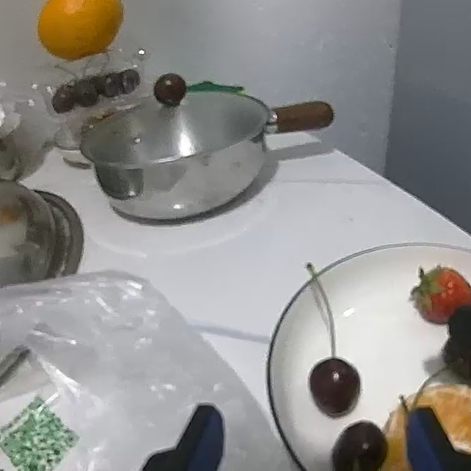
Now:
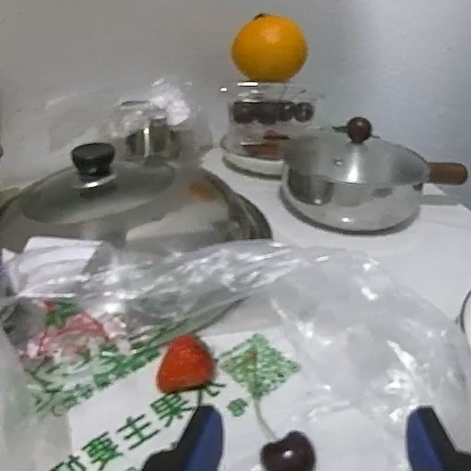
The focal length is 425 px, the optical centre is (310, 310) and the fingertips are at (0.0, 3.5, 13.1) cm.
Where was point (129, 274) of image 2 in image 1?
out of view
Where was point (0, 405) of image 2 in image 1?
out of view
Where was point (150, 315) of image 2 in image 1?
out of view
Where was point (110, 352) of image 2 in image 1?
out of view
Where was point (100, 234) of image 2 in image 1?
out of view
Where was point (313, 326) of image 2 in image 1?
[84, 382]
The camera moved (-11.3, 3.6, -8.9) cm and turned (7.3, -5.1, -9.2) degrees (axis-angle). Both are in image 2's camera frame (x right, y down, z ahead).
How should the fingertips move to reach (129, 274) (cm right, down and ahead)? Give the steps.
Match in image 1: out of view, so can't triangulate
Depth ≈ 25.6 cm
Right of the camera ≈ -11.7 cm
Down from the camera ≈ -2.3 cm
From the fingertips = (right, down, depth) − fingertips = (-11.7, -2.3, 25.6) − (0.0, 3.5, 13.1) = (-11.7, -5.8, 12.5) cm
Is that point where the fingertips would close? no
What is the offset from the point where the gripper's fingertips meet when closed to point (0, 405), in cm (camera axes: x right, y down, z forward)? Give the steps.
Match in image 1: out of view, so can't triangulate
Depth ≈ 16.3 cm
Right of the camera ≈ -15.2 cm
Down from the camera ≈ 4.6 cm
From the fingertips = (right, down, depth) − fingertips = (-15.2, 4.6, 16.3) − (0.0, 3.5, 13.1) = (-15.2, 1.1, 3.2) cm
Is that point where the fingertips would close? no
